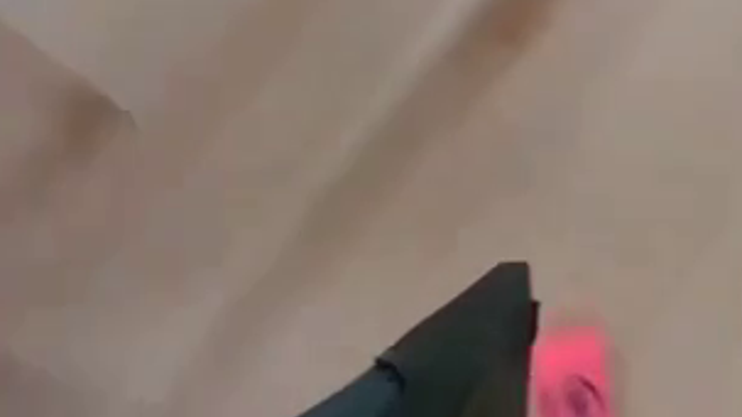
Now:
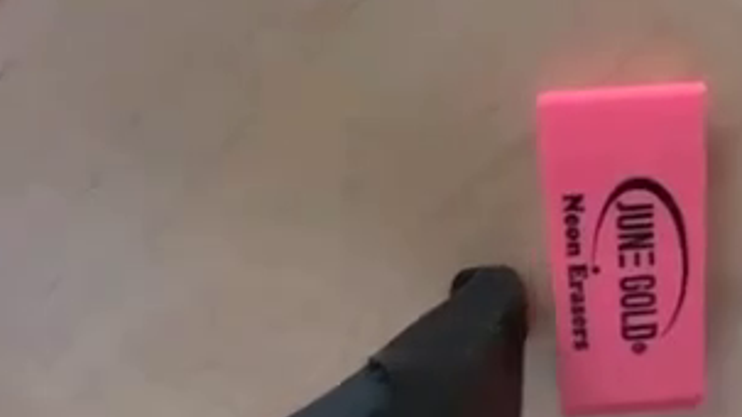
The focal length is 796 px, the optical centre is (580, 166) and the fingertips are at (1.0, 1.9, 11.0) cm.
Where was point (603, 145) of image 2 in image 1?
[558, 361]
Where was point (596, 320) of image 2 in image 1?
out of view
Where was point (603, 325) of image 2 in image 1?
out of view
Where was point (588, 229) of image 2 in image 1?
[554, 405]
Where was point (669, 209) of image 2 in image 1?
[594, 393]
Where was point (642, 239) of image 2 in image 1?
[582, 408]
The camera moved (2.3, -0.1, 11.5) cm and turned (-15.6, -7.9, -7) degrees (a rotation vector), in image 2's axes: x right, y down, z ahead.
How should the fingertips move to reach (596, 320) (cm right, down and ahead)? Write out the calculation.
Same point in image 1: out of view, so can't triangulate
Depth by eye: about 10.3 cm
Right of the camera = (x - centre x) * depth / focal length = (596 - 580) * 10.3 / 796 = 0.2 cm
Down from the camera = (y - centre y) * depth / focal length = (320 - 166) * 10.3 / 796 = 2.0 cm
Offset = (right, down, depth) - fingertips = (0.2, 2.0, 10.3) - (1.0, 1.9, 11.0) = (-0.8, 0.1, -0.7) cm
If I closed now, would that point be between the fingertips? yes
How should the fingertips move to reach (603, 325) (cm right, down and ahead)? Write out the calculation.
Same point in image 1: out of view, so can't triangulate
Depth by eye: about 10.3 cm
Right of the camera = (x - centre x) * depth / focal length = (603 - 580) * 10.3 / 796 = 0.3 cm
Down from the camera = (y - centre y) * depth / focal length = (325 - 166) * 10.3 / 796 = 2.1 cm
Offset = (right, down, depth) - fingertips = (0.3, 2.1, 10.3) - (1.0, 1.9, 11.0) = (-0.7, 0.2, -0.7) cm
If I closed now, would that point be between the fingertips? yes
